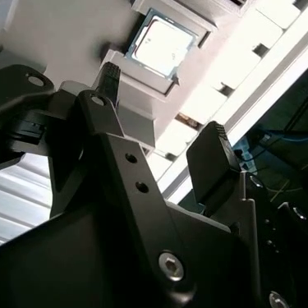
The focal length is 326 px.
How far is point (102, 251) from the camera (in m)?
0.071
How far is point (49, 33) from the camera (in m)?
0.228
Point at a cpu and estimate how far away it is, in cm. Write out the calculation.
Position in the image: (161, 43)
Edges: (137, 32), (184, 56)
Apparent span = √((184 − 137)² + (56 − 32)²) = 53 px
Actual span ≈ 3.6 cm
Distance = focal length × actual span ÷ apparent span = 326 × 3.6 ÷ 53 = 22.1 cm
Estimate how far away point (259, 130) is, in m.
1.261
